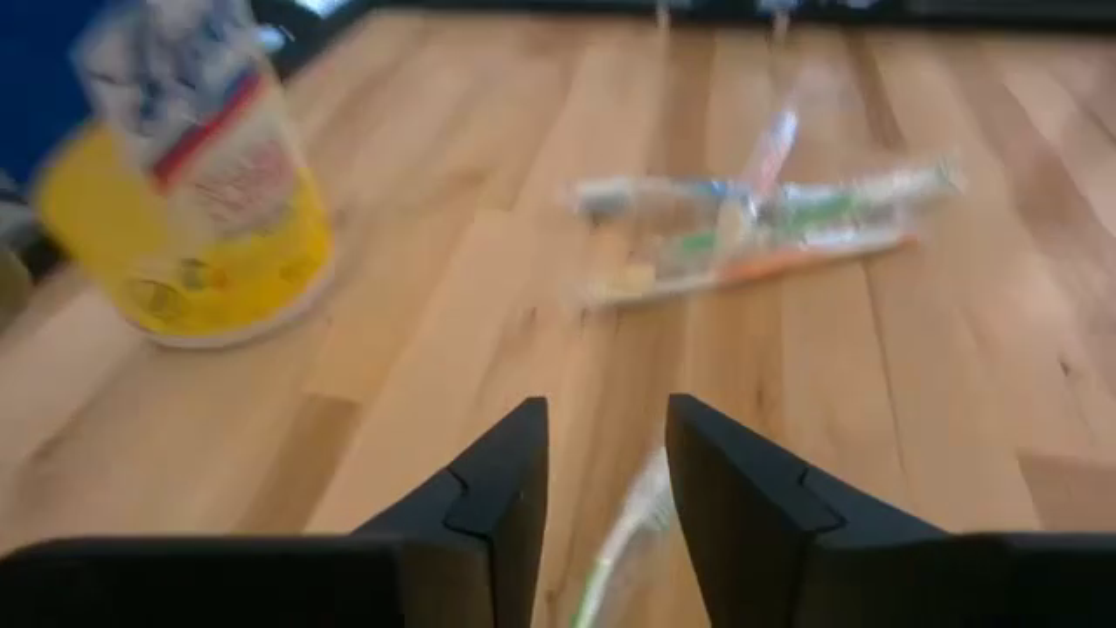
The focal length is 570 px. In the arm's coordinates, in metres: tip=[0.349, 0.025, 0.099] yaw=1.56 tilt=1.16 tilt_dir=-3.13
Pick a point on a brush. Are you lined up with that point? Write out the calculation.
Brush: at (621, 545)
Where the gripper would land if it went straight down: (607, 619)
Gap right in the picture ≈ 0.006 m
Gap up in the picture ≈ 0.025 m
Picture right, in the arm's axes = (cos(yaw), sin(yaw)) = (cos(1.56), sin(1.56)) = (0.011, 1.000)
Picture up, in the arm's axes = (-sin(yaw), cos(yaw)) = (-1.000, 0.011)
Move = gap right × picture right + gap up × picture up = 0.006 × (0.011, 1.000) + 0.025 × (-1.000, 0.011) = (-0.025, 0.006) m
Target = tip + move = (0.349, 0.025) + (-0.025, 0.006) = (0.324, 0.031) m
Distance to move = √((-0.025)² + 0.006²) = 0.026 m
Lined up (within 0.02 m)? 0.026 ≥ 0.02, so no
